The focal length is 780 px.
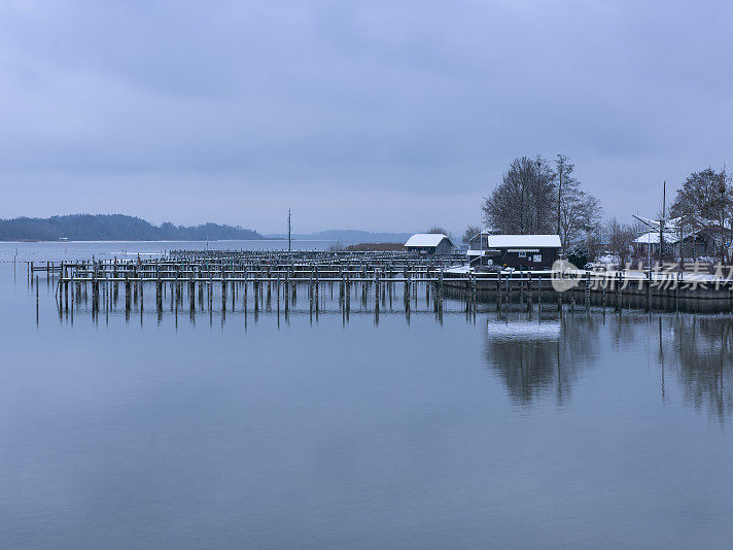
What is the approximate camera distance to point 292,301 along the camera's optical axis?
62820mm

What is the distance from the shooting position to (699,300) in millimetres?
60185

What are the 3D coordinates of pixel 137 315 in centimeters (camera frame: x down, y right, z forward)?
(279, -1573, 5343)

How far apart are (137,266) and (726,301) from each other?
53.2 m

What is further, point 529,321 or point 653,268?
point 653,268

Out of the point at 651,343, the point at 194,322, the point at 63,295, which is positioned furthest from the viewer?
the point at 63,295

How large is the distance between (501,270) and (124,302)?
108ft

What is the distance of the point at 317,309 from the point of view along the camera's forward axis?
5291cm

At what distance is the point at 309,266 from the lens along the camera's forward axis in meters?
77.1

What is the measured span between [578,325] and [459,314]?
29.4 ft

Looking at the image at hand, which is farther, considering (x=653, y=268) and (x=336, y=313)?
(x=653, y=268)

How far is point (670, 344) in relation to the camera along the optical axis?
132ft

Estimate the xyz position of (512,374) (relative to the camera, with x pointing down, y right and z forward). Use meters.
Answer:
(4.06, 5.96, 31.79)

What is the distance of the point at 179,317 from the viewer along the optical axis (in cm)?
5205

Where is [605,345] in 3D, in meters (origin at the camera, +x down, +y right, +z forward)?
(3.63, 12.31, 39.98)

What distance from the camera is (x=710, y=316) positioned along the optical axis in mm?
52875

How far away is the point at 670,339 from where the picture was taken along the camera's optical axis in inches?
1663

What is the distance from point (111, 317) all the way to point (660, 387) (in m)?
36.4

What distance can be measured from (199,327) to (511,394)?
24.7 m

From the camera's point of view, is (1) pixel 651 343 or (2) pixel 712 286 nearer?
(1) pixel 651 343

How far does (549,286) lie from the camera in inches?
2797

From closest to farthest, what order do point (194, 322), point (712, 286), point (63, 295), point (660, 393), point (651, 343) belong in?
point (660, 393)
point (651, 343)
point (194, 322)
point (712, 286)
point (63, 295)

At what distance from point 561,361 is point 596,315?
66.7 feet
